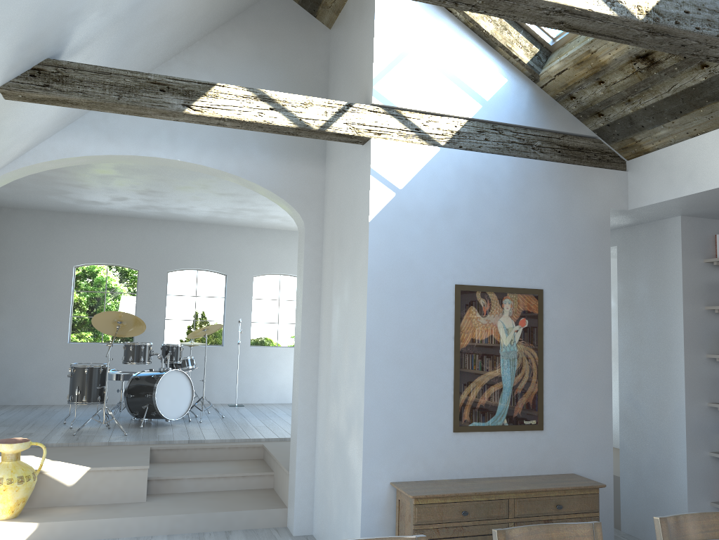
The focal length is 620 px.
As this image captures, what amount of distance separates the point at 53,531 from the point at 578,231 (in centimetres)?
477

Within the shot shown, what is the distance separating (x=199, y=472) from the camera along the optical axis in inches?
240

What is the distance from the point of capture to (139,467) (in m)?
5.57

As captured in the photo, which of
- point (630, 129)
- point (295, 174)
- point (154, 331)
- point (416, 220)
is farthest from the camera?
point (154, 331)

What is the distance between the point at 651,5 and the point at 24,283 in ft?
30.5

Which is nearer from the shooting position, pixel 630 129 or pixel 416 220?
pixel 416 220

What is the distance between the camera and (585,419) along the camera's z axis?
15.6 ft

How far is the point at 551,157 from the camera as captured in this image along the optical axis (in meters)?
4.89

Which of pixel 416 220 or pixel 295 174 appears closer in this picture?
pixel 416 220

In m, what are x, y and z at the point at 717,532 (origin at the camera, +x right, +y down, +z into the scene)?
(1.51, 1.11, 2.63)

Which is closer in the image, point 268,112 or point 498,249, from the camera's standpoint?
point 268,112

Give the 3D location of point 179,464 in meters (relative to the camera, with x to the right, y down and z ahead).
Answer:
(-1.86, 2.00, 6.42)

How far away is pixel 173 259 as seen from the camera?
10.1 m

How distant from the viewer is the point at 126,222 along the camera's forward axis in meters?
9.94

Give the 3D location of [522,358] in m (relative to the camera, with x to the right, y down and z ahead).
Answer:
(1.21, 0.65, 4.62)

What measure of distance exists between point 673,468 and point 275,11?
17.1 ft

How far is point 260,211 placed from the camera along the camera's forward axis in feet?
29.9

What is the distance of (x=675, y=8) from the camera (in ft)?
9.14

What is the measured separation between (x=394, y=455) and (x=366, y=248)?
144 cm

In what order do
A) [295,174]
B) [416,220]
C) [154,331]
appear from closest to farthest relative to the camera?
[416,220]
[295,174]
[154,331]

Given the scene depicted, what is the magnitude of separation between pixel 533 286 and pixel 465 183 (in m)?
0.93

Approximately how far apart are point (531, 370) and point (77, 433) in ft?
16.8

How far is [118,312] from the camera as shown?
7263 millimetres
